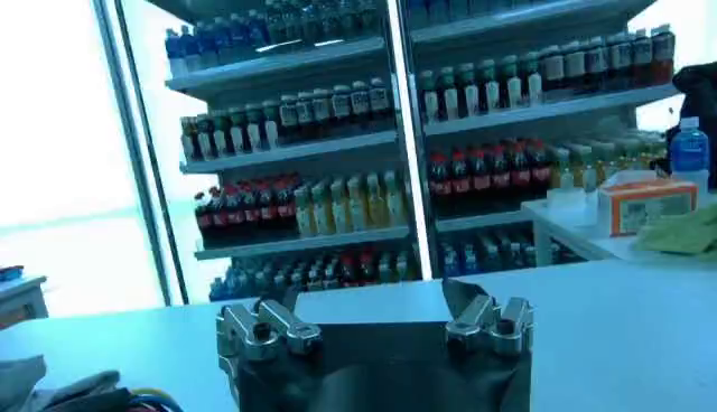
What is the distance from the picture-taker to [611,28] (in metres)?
1.097

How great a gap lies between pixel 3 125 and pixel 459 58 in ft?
7.936

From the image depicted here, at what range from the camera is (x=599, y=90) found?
0.923m

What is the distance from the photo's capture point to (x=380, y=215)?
3.249 ft

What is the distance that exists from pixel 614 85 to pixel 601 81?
33 millimetres

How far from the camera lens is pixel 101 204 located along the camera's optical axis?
85.11 inches

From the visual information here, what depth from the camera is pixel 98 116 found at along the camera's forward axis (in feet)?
6.392

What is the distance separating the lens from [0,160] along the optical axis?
2092 mm

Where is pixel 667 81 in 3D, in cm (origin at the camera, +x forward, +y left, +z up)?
(86.6, -71.8, 31.2)

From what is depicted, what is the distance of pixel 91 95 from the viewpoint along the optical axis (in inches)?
74.90

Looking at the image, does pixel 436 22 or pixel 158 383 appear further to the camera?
pixel 436 22

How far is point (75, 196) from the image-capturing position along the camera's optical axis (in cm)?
215.1

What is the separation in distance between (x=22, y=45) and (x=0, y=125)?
48.8 cm

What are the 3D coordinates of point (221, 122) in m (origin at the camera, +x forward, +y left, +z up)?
(1.013, 0.388, 0.248)

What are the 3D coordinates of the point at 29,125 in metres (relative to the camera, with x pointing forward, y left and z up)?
(2.000, 1.815, 0.475)

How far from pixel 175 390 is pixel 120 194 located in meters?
2.222

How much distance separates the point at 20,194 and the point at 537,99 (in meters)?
2.764

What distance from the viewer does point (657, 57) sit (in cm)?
86.0

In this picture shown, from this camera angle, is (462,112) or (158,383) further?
(462,112)

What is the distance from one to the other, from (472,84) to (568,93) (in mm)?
248

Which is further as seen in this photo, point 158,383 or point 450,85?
point 450,85
